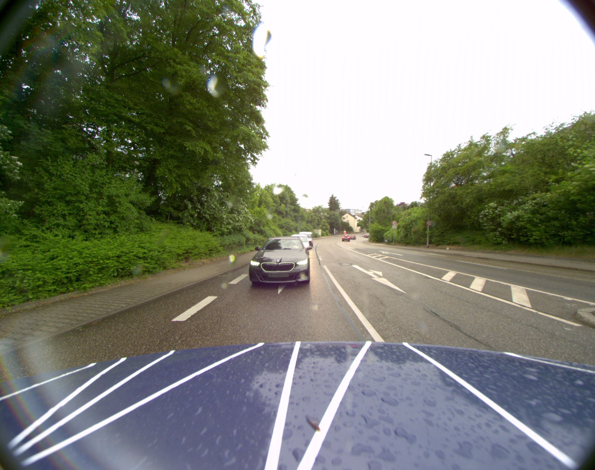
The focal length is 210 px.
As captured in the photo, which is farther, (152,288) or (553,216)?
(553,216)

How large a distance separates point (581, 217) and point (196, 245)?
754 inches

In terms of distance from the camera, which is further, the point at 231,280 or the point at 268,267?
the point at 231,280

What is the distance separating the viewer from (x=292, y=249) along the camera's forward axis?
331 inches

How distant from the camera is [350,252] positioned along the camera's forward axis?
18.5 meters

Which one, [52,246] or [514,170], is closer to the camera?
[52,246]

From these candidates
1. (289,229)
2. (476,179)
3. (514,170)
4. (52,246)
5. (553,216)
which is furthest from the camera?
(289,229)

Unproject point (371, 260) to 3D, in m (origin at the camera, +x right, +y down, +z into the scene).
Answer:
(4.56, 1.43, 13.03)

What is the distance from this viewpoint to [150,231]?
837 centimetres

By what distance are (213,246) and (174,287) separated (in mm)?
4774

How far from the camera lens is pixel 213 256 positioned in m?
11.3

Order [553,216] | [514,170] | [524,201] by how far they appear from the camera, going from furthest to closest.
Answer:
1. [514,170]
2. [524,201]
3. [553,216]

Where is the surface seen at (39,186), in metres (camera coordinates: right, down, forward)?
(-7.27, -1.43, 5.87)

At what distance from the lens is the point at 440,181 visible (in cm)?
1884

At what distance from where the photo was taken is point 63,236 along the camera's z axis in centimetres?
540

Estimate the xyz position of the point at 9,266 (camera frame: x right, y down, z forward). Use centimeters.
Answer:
(-574, 59, 415)

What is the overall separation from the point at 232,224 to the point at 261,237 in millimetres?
6160

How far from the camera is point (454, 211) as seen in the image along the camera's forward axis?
744 inches

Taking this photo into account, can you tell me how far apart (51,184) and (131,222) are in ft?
7.39

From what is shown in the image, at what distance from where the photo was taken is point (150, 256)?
7037 mm

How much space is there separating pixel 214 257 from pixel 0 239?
22.9 feet

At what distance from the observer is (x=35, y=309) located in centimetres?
444

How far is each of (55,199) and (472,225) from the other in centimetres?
2732
